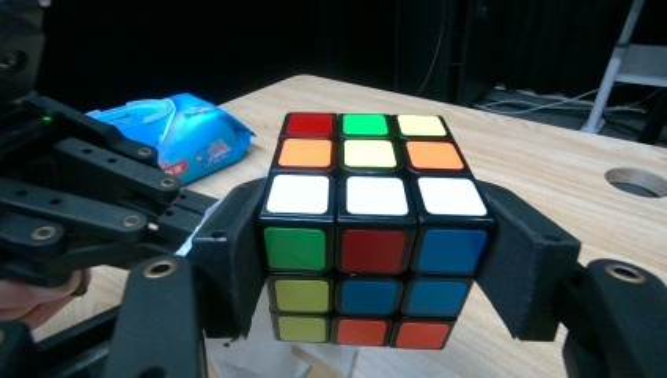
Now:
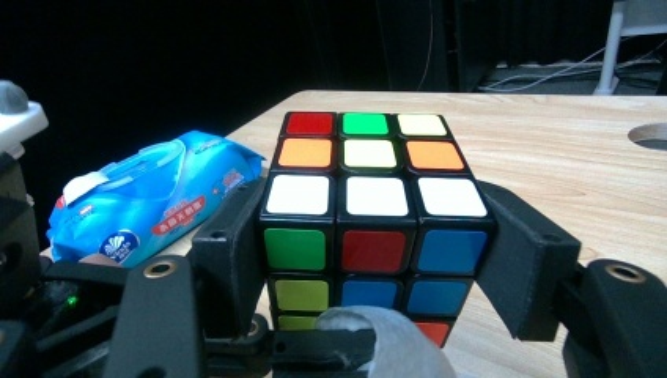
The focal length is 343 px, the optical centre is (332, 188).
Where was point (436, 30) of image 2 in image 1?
[444, 40]
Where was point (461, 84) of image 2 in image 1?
[459, 97]
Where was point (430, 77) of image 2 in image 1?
[430, 85]
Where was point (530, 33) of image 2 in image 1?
[533, 62]
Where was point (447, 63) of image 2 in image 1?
[449, 75]
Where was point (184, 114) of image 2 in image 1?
[179, 75]
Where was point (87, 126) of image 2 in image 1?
[74, 68]
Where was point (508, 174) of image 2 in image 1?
hidden
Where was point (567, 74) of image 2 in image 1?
[559, 108]
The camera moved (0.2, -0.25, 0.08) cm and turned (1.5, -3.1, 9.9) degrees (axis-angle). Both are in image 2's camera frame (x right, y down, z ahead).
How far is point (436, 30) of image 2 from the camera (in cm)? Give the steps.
Match in image 1: (444, 40)
Lens distortion: small
Without the rotation = (444, 40) rotated by (-1.5, 3.1, -9.9) degrees = (437, 29)
Disparity in x = 437 - 436 = 1 px, too small to triangulate
Depth ≈ 135.4 cm
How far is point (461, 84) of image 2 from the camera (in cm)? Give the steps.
Match in image 1: (459, 97)
Lens distortion: small
Without the rotation = (459, 97) rotated by (-1.5, 3.1, -9.9) degrees = (462, 82)
Disparity in y = 82 - 84 = -2 px, too small to triangulate
Depth ≈ 154.9 cm
